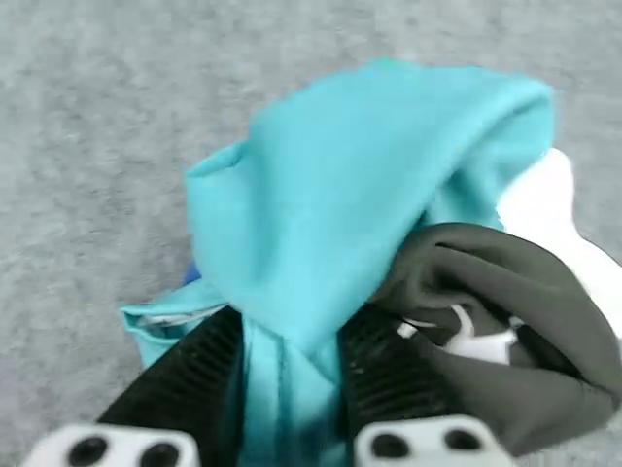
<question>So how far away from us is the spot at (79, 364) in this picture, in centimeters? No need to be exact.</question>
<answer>Relative to the camera, the spot at (79, 364) sits at a depth of 22 centimeters.</answer>
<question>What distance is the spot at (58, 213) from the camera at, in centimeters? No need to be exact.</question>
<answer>In camera coordinates, the spot at (58, 213) has a depth of 21 centimeters.</answer>
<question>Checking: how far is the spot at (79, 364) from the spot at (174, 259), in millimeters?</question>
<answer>The Euclidean distance from the spot at (79, 364) to the spot at (174, 259) measures 71 millimeters.</answer>
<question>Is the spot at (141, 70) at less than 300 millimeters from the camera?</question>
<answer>Yes.</answer>
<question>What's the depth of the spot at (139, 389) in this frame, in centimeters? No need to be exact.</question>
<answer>From the lens, the spot at (139, 389) is about 9 centimeters away.</answer>
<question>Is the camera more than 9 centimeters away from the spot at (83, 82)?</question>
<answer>Yes.</answer>
